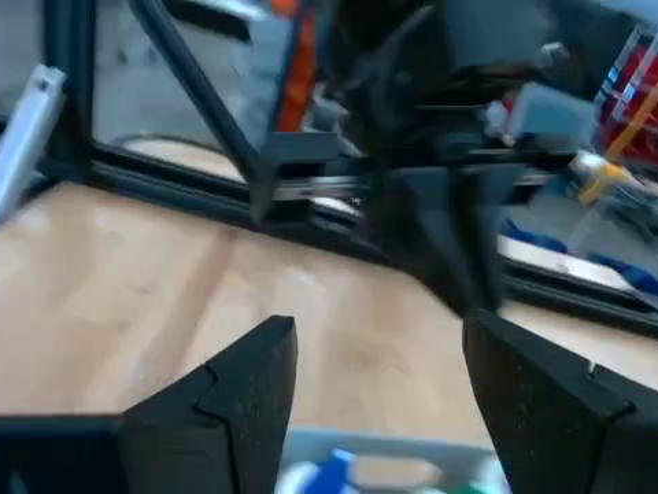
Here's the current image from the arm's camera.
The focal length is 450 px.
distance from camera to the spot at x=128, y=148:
51 cm.
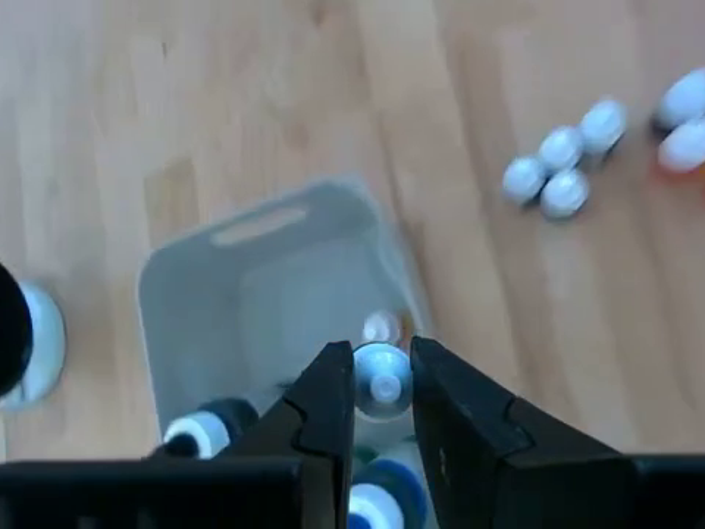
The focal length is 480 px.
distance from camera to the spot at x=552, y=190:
21 cm.
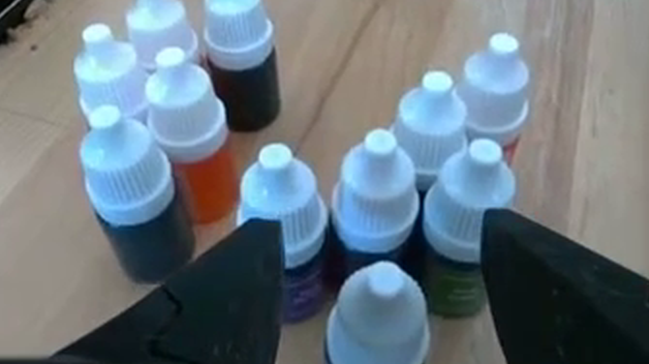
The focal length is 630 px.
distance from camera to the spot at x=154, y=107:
13 cm.
